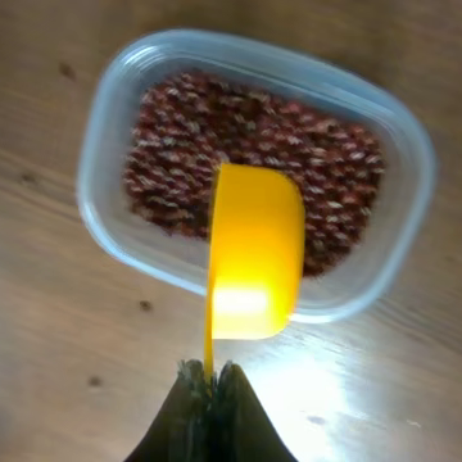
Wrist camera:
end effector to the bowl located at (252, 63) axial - 12.9 centimeters.
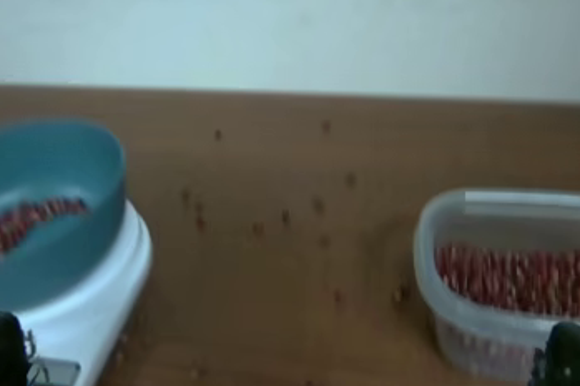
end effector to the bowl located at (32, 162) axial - 32.2 centimeters.
